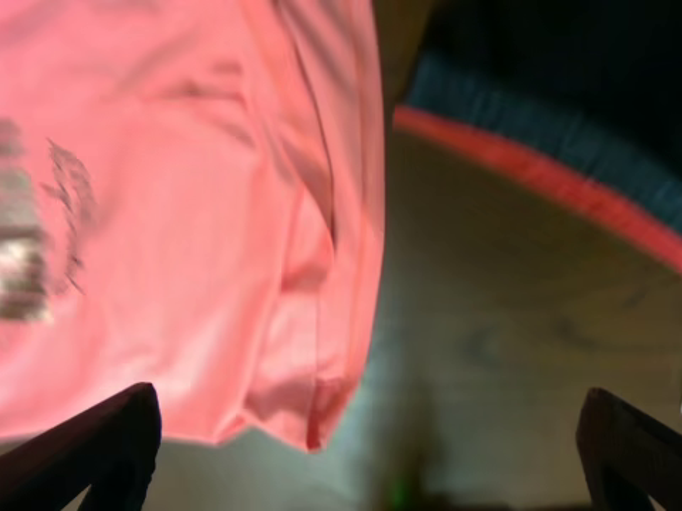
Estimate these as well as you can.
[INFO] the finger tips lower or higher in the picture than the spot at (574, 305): lower
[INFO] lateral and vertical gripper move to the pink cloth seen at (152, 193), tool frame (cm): 15.7 left; 2.8 down
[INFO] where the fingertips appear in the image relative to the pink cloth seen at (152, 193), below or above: below
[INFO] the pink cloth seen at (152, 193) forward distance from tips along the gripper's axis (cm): 24.7
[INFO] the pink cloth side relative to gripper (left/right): left
